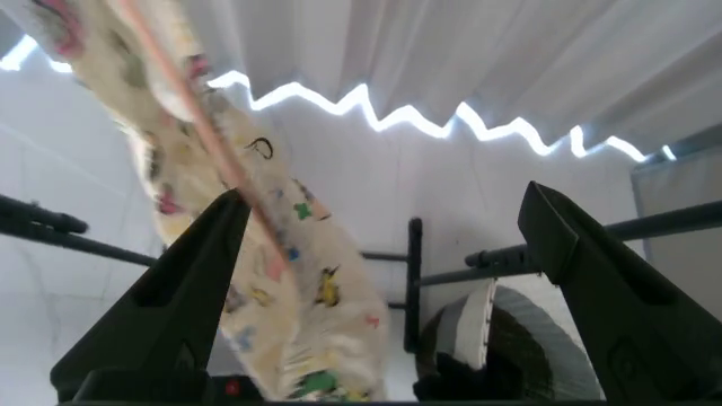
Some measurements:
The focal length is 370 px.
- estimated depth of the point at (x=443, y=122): 1.18 meters
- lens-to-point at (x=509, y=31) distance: 0.81 meters
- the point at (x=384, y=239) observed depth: 1.11 meters
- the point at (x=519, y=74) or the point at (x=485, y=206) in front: The point at (x=519, y=74)
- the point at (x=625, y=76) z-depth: 0.89 meters
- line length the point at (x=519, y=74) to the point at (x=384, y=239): 0.59 meters
